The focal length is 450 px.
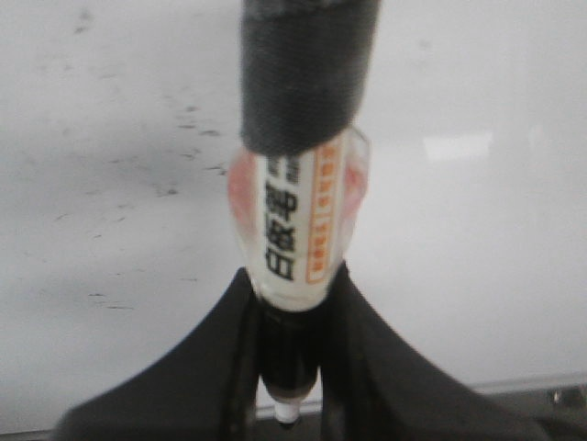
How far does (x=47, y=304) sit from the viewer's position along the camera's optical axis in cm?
22.5

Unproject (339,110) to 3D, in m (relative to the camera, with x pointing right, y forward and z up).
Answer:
(0.008, 0.075, 0.015)

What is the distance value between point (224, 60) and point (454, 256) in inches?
5.48

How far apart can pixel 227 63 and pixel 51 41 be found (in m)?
0.051

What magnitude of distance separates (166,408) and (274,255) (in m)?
0.036

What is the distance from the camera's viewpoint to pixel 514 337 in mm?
266

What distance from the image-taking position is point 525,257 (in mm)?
213

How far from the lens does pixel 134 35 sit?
13.4cm

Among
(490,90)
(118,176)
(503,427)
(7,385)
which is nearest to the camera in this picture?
(503,427)

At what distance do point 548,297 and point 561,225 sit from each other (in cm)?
5.8

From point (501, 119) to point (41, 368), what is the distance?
11.00 inches

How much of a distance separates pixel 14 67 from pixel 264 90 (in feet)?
0.353

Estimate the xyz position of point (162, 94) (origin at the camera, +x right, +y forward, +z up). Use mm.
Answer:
(-43, 147, 35)

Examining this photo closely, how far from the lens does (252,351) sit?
0.092 meters

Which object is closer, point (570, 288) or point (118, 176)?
point (118, 176)

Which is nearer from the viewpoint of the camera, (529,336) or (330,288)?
(330,288)

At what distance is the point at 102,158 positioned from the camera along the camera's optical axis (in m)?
0.165

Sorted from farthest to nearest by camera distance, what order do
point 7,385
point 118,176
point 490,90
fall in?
point 7,385, point 118,176, point 490,90

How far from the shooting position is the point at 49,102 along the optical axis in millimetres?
148

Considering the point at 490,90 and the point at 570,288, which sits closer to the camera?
the point at 490,90

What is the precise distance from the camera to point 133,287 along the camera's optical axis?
21.8 centimetres

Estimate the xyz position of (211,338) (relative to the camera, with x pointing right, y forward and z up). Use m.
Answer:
(-0.016, 0.085, -0.026)

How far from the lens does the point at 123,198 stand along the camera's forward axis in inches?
7.03
